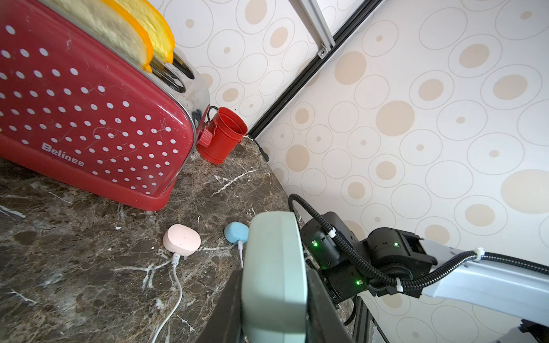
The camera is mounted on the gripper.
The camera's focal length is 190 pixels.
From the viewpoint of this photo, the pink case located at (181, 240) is 0.320 m away.
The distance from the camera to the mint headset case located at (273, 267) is 0.078 m.
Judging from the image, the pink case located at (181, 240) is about 0.059 m long.
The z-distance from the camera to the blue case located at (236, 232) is 0.416 m.
